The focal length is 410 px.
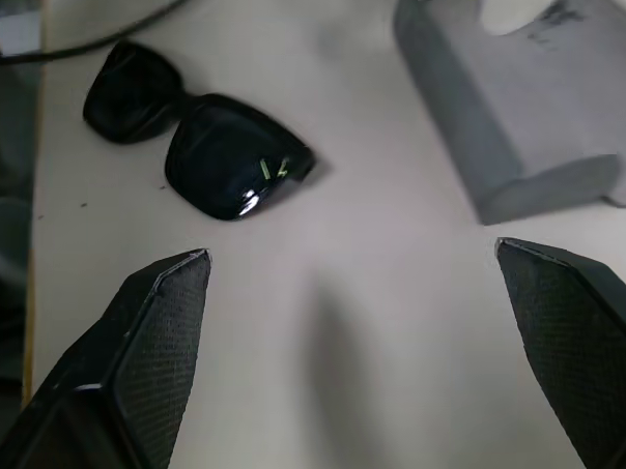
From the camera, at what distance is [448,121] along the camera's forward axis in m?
0.203

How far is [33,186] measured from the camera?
198 millimetres

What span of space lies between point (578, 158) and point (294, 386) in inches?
5.45

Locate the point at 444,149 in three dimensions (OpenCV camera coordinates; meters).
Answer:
(0.065, -0.042, 0.202)

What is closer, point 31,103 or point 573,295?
point 573,295

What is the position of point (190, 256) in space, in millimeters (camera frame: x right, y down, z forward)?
(-26, 5, 87)

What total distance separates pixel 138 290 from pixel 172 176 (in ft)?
0.428

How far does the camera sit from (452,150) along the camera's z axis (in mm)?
199

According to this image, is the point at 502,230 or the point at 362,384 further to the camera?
the point at 502,230

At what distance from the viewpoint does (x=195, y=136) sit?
19.0 cm

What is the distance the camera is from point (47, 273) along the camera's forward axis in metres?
0.170

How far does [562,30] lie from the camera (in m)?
0.240

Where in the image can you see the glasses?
(194, 139)

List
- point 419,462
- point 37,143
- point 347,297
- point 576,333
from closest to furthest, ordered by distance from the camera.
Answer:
point 576,333 < point 419,462 < point 347,297 < point 37,143

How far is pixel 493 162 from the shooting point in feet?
0.564

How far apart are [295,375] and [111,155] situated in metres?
0.148

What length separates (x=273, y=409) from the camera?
133 mm

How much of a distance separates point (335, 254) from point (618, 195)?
13.0cm
